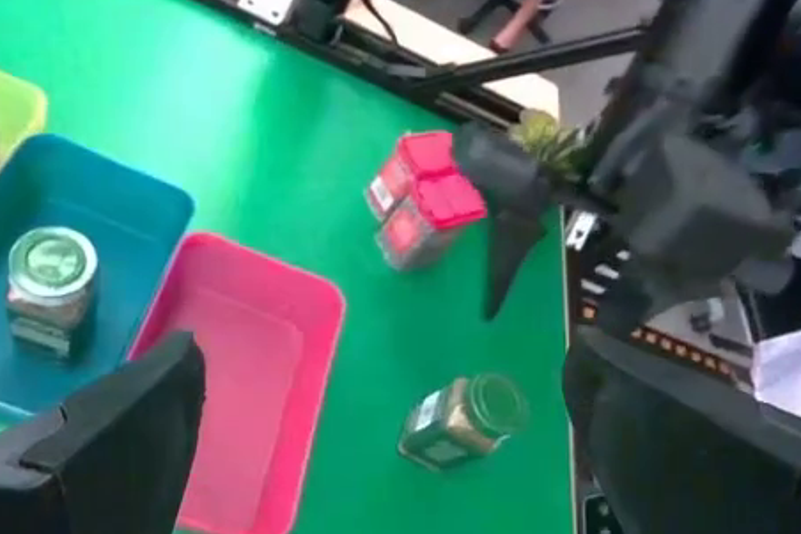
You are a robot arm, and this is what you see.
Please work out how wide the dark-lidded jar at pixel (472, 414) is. 5.2 cm
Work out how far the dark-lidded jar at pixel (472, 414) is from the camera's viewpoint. 37.6 cm
